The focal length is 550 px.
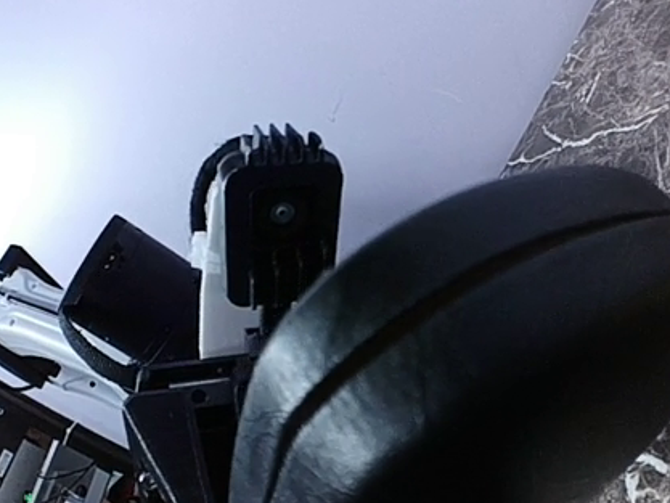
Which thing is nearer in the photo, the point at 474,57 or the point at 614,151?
the point at 614,151

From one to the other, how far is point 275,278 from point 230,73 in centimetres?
55.7

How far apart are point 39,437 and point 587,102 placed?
97.9cm

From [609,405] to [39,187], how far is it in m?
0.77

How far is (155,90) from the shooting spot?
0.67 meters

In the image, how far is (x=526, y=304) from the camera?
5.0cm

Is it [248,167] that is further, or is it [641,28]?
[641,28]

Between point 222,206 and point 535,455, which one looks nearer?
point 535,455

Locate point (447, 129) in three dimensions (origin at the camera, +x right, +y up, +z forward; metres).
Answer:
(0.141, 0.156, 0.679)

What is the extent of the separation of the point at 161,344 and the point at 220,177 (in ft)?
0.40

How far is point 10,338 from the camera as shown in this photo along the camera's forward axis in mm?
390

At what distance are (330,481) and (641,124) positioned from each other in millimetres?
428

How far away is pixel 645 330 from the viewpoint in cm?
5.2

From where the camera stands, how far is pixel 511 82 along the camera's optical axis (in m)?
0.67

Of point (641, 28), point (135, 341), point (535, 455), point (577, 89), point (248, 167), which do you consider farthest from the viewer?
point (577, 89)

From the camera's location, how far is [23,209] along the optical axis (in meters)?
0.69

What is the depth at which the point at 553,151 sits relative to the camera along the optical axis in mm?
528

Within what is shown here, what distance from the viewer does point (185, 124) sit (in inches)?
26.63

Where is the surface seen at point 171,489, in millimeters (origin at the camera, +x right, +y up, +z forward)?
(-45, -63, 134)

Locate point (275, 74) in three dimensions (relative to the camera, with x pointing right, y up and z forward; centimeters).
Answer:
(-7.6, 22.3, 67.1)

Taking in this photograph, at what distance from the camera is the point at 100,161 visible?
0.68 meters

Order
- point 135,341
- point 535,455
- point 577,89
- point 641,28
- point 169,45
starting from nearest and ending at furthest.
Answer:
point 535,455 < point 135,341 < point 641,28 < point 577,89 < point 169,45

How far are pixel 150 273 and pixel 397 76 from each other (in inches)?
20.15
